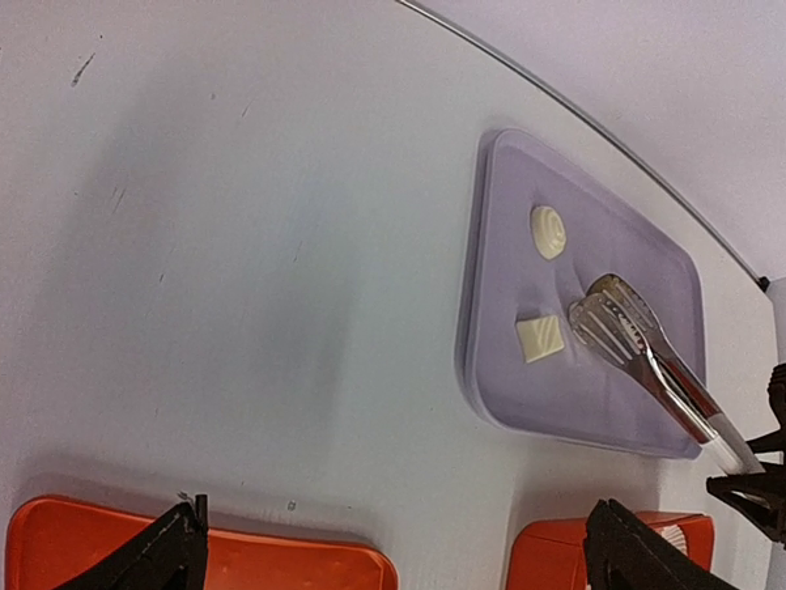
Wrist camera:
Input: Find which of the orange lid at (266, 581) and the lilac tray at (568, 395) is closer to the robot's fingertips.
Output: It's the orange lid.
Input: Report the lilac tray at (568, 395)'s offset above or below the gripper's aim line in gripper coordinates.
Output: Shift 0.091 m down.
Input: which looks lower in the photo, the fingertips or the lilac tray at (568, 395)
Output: The fingertips are lower in the photo.
